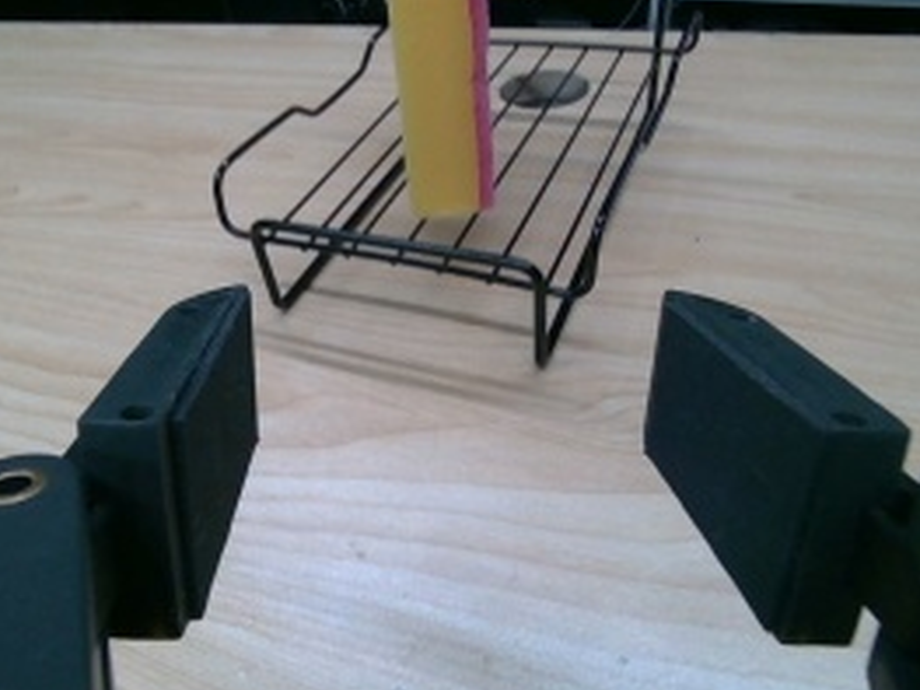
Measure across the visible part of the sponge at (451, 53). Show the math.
Physical size ≈ 2.8 cm
Edges: (395, 59), (485, 51)
Size in the image = √((485 − 395)² + (59 − 51)²) = 90 px
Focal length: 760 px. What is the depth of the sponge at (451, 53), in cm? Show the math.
Depth = focal length × physical size / size in the image = 760 × 2.8 / 90 = 23.6 cm
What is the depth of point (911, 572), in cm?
6.7
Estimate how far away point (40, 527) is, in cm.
6.2
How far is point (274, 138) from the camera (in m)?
0.423
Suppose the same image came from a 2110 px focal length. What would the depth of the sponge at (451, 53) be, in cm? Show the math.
Depth = focal length × physical size / size in the image = 2110 × 2.8 / 90 = 65.6 cm
